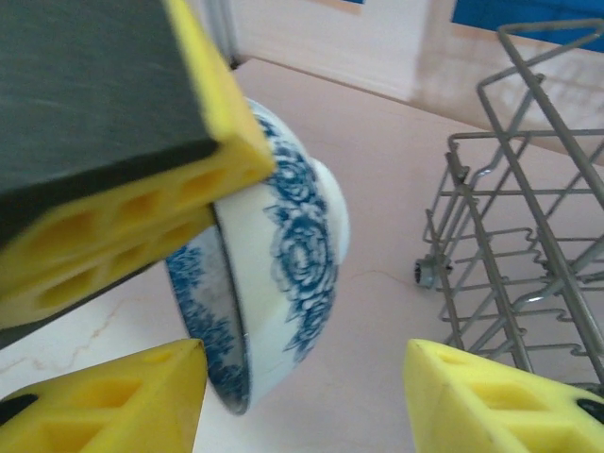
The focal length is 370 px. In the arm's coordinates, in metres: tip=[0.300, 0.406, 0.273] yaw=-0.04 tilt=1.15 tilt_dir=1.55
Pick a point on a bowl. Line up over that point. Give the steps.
Bowl: pixel (284, 274)
Spot straight below the gripper: below the image
Error right in the image ~ -0.005 m
Error up in the image ~ 0.017 m
Image right, in the arm's axes = (cos(yaw), sin(yaw)) = (cos(-0.04), sin(-0.04)) = (0.999, -0.040)
Image up, in the arm's axes = (-sin(yaw), cos(yaw)) = (0.040, 0.999)
Move = error right * image right + error up * image up = -0.005 * (0.999, -0.040) + 0.017 * (0.040, 0.999) = (-0.004, 0.017) m
Goal = tip + move = (0.300, 0.406) + (-0.004, 0.017) = (0.296, 0.423) m
Distance to move = sqrt((-0.004)**2 + 0.017**2) = 0.017 m
Lined up to begin with (within 0.02 m)? 0.017 < 0.02, so yes
